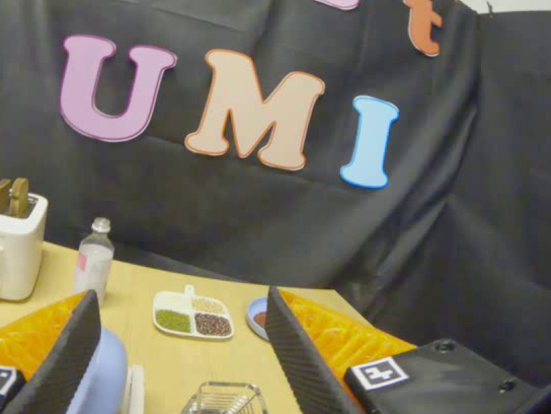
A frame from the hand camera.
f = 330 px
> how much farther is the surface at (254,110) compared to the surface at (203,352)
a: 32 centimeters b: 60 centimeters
a: 32 centimeters
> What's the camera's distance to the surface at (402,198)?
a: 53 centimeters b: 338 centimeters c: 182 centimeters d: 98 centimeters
d: 98 centimeters
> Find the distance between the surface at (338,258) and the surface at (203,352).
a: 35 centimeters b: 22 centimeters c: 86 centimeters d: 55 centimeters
d: 55 centimeters
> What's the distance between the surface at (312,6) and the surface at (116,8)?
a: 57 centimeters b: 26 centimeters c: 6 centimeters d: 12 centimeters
a: 57 centimeters
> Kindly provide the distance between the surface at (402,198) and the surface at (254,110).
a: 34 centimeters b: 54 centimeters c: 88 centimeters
b: 54 centimeters
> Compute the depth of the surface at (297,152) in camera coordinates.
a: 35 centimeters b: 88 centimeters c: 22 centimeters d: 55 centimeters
b: 88 centimeters
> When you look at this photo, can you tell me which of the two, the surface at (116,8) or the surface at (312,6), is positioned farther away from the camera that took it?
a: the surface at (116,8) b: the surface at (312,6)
b: the surface at (312,6)
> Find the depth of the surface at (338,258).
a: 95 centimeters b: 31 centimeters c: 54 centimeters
a: 95 centimeters
